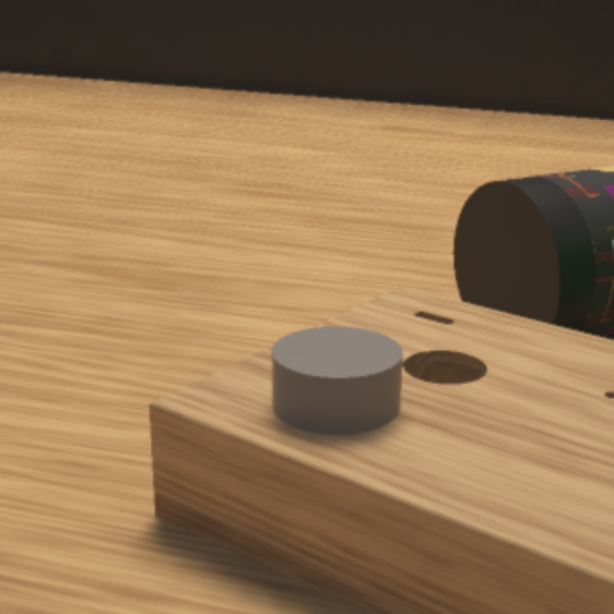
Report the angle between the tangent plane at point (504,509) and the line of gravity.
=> 90°.
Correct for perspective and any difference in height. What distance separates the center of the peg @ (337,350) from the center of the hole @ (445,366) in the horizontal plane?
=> 1.4 inches.
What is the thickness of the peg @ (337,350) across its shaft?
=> 1.2 inches.
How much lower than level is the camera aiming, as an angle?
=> 21°.
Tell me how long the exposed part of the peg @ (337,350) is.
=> 0.6 inches.
